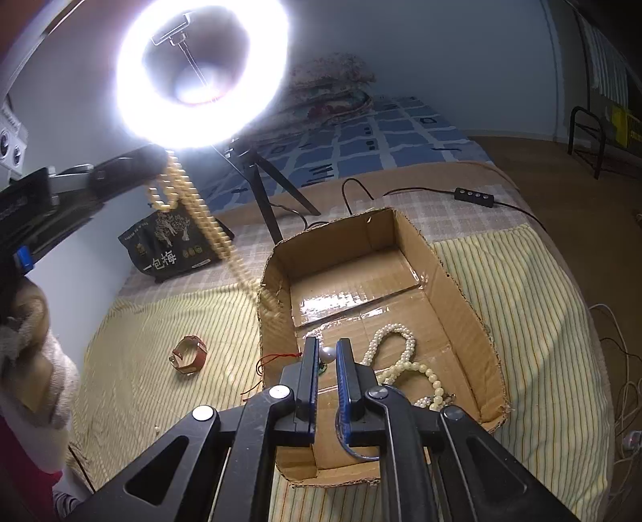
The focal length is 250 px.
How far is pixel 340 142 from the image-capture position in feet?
2.429

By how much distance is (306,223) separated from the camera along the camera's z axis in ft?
1.440

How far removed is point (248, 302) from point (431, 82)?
1.597m

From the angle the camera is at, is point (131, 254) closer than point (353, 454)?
No

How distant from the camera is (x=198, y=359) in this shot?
0.958ft

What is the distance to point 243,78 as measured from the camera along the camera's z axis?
0.738 ft

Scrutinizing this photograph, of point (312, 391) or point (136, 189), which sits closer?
point (312, 391)

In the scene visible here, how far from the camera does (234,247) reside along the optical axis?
1.514 feet

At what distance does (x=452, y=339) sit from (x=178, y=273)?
1.655 feet

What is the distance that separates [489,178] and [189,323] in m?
0.613

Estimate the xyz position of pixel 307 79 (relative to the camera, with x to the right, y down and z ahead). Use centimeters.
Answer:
(-6.4, -80.4, 75.5)

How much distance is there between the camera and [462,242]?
0.956 ft

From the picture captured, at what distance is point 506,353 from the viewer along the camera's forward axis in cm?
18.7

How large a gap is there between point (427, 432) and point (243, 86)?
0.367 m

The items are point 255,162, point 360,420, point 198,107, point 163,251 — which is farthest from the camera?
point 163,251

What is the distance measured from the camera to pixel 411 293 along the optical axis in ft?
0.882

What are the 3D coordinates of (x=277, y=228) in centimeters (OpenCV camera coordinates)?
(-7.4, -8.2, 39.0)
